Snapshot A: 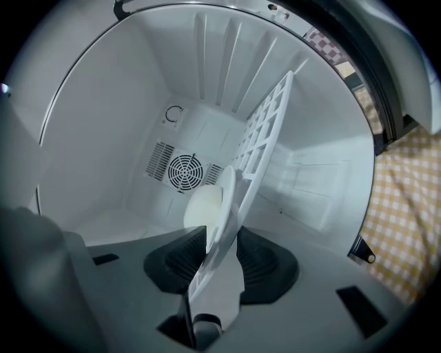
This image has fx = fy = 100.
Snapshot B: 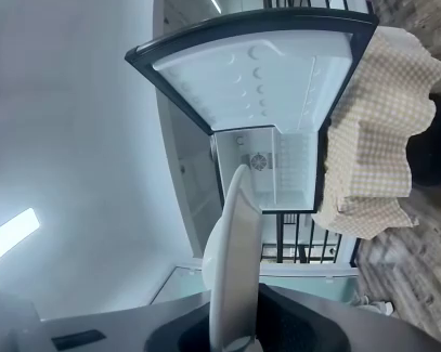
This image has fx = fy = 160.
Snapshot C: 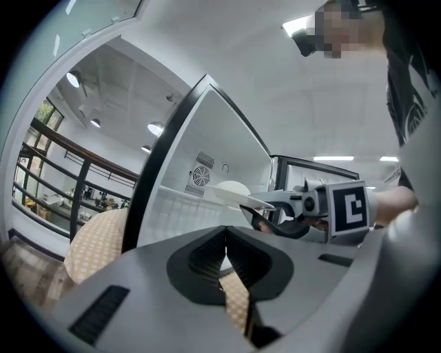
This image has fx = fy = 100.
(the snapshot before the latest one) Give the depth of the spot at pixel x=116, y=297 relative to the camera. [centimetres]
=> 157.1
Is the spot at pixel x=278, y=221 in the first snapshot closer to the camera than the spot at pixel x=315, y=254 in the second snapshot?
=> yep
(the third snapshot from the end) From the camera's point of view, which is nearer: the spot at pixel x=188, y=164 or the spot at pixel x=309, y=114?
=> spot at pixel x=309, y=114
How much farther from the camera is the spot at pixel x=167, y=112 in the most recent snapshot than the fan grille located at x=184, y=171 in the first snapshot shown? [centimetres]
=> 222.9
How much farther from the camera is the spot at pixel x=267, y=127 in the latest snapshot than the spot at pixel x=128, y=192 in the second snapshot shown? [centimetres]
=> 55.8
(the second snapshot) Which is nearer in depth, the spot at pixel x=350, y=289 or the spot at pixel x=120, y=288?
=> spot at pixel x=350, y=289
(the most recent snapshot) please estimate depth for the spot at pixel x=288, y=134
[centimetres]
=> 294.3
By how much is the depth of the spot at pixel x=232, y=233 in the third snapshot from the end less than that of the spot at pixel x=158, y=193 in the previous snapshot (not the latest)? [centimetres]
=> 199.5
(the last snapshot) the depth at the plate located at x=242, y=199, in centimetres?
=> 17.1
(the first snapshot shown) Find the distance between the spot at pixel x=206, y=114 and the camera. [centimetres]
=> 23.9
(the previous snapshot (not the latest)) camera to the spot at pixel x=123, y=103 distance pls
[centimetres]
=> 194.3
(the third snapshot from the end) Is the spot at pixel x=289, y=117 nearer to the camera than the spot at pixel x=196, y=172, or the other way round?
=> spot at pixel x=289, y=117
